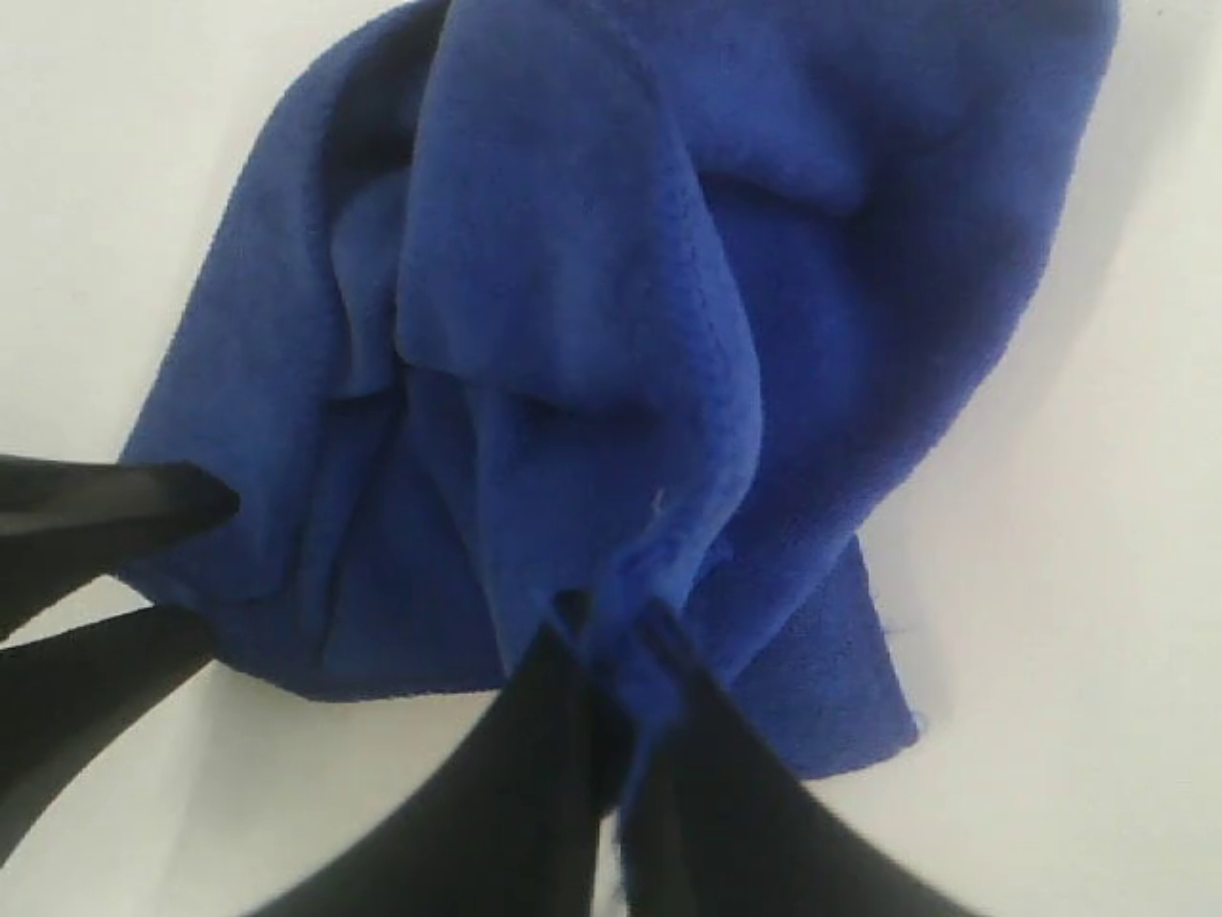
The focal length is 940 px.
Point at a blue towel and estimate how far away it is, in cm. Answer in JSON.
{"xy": [558, 319], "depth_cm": 18.6}
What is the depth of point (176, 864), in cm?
26.1
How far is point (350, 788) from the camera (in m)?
0.252
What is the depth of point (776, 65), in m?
0.214
